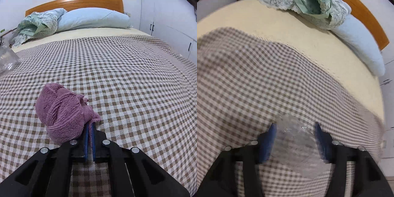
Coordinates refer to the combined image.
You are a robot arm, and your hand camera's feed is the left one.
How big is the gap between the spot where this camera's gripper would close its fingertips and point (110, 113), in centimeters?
3.3

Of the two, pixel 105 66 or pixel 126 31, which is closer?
pixel 105 66

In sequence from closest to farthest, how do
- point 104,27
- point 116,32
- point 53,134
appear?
point 53,134
point 116,32
point 104,27

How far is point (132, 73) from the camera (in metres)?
0.197

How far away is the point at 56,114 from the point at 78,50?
0.272 m

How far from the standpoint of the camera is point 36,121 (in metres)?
0.108

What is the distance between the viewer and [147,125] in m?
0.114

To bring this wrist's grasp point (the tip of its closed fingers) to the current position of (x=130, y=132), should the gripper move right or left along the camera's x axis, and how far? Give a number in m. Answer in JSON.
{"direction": "right", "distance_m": 0.052}

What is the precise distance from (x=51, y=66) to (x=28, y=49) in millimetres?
346

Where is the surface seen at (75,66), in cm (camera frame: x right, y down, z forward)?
(-5.3, -7.8, 21.1)

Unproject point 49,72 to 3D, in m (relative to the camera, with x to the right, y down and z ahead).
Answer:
(-0.116, -0.064, 0.193)

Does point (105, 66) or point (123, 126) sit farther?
point (105, 66)

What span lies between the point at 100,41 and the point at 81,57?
18.7 cm

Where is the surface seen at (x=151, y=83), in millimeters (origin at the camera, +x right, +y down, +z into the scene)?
(116, -32, 178)

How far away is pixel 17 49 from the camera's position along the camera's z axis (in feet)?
1.507

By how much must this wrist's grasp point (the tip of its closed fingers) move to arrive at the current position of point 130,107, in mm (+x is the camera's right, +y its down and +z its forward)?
(59, -26, 6)

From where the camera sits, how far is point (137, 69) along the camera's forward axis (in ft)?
0.691

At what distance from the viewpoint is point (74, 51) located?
0.278m

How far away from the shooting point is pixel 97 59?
237mm

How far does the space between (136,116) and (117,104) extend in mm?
33

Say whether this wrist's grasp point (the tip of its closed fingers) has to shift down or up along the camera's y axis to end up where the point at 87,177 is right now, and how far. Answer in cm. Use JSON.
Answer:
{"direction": "down", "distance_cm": 4.4}

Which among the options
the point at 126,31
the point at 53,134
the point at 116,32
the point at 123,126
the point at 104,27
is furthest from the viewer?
the point at 104,27

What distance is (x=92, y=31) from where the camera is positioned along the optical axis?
2.009 ft

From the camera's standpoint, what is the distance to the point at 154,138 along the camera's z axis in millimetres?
101

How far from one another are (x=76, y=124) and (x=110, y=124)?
5.2 cm

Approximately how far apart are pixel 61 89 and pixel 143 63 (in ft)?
0.788

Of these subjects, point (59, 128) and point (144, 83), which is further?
point (144, 83)
